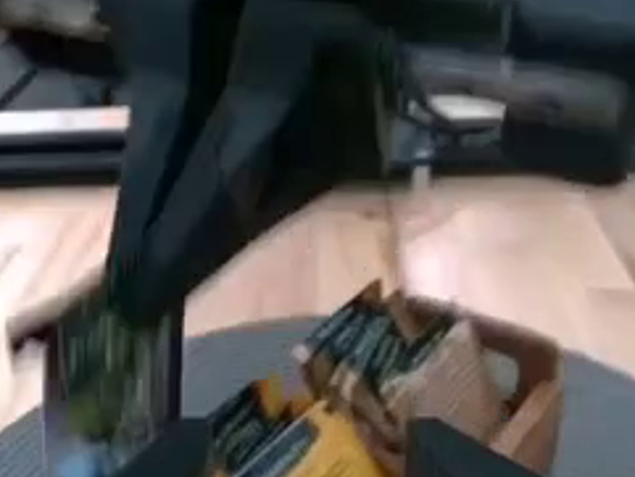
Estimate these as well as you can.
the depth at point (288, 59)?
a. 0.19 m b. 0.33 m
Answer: a
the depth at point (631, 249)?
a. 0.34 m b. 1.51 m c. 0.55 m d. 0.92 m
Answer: c
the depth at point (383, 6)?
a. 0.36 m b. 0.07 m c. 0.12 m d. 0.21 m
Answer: d
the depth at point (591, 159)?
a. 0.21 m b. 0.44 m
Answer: a
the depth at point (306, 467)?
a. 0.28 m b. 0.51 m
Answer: a
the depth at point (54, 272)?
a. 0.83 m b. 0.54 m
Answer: b
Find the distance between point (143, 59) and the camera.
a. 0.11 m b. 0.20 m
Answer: b
